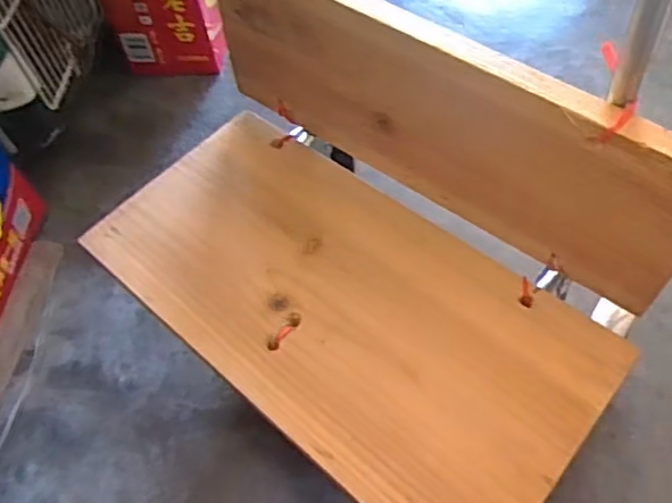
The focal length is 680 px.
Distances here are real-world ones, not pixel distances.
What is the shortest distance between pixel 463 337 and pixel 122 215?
0.27 metres

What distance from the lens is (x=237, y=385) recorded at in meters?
0.43

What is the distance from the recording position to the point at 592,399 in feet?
1.28

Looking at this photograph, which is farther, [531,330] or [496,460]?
[531,330]

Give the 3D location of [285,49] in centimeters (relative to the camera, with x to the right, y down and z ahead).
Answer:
(-3.5, -14.2, 47.2)

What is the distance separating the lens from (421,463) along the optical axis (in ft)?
1.25

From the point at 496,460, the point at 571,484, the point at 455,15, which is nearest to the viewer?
the point at 496,460

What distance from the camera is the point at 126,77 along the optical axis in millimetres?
887

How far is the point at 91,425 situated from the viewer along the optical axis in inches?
26.01

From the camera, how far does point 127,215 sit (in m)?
0.51

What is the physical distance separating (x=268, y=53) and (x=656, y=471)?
0.46 metres

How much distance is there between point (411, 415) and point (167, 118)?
2.161 ft

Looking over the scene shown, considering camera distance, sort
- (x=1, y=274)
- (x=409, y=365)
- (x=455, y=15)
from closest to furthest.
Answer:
1. (x=409, y=365)
2. (x=1, y=274)
3. (x=455, y=15)

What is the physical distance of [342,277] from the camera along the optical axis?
45.6 centimetres

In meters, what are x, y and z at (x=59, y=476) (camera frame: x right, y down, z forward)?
(-0.245, 0.200, 0.636)

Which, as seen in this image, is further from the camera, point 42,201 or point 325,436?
point 42,201

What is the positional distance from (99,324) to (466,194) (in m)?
0.41

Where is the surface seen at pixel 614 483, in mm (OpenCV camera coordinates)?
(233, 194, 566)

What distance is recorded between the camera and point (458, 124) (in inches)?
15.63

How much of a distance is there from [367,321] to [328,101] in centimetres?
16.2

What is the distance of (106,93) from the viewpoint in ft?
2.88

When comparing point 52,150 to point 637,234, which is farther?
point 52,150

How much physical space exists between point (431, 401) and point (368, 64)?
0.21 metres
